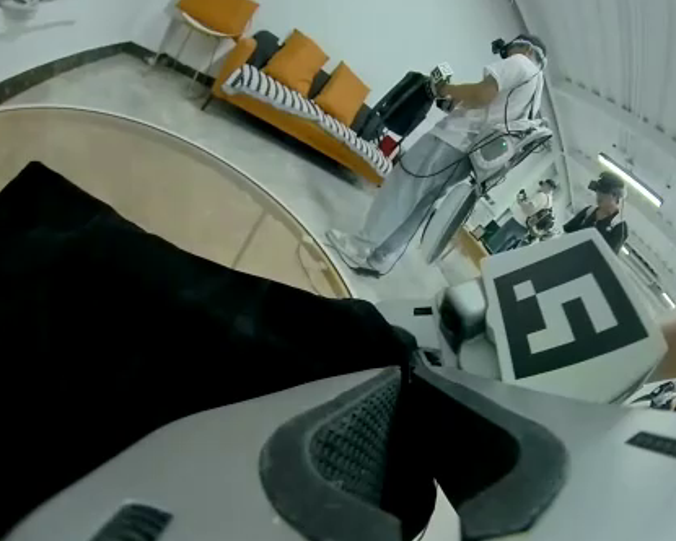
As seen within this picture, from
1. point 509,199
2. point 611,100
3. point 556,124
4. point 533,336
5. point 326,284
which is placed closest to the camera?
point 533,336

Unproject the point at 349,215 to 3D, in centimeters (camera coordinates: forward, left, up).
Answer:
(175.2, -7.4, 39.3)

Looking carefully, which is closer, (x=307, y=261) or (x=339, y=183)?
(x=307, y=261)

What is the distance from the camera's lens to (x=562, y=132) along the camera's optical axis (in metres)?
2.65

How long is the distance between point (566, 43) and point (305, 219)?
355.0cm

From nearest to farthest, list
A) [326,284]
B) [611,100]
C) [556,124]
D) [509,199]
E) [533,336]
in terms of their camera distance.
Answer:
[533,336] → [326,284] → [611,100] → [556,124] → [509,199]

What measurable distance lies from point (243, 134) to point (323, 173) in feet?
2.29

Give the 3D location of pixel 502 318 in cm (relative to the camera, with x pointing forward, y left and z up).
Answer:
(9.4, -7.2, -2.4)

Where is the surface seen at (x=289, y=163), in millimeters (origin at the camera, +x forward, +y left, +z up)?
(1711, 376, 757)

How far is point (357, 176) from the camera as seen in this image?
2.58 m

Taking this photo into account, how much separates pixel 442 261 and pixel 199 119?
2.39 metres

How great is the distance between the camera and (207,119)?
1.40 m

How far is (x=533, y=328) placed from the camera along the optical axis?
8.2 cm

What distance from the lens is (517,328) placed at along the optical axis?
3.44 inches

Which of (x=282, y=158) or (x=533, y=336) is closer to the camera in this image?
(x=533, y=336)

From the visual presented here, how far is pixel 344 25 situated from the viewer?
61.81 inches

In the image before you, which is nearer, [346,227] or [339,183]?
[346,227]

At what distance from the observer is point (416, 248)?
7.122ft

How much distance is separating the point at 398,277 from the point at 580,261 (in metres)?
1.52

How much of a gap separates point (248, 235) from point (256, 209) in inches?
1.73

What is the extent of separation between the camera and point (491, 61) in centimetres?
187.4

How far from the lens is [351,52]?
1773 mm

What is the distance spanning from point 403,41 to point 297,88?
3.909 ft
